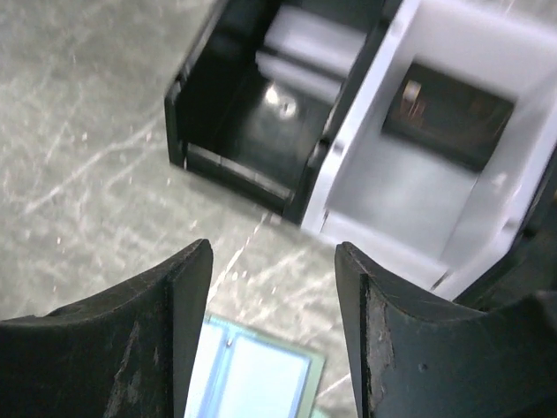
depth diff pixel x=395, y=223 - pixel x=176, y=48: -53 mm
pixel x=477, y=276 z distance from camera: 220 mm
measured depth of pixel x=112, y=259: 320 mm
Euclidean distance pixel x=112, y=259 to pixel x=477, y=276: 298 mm
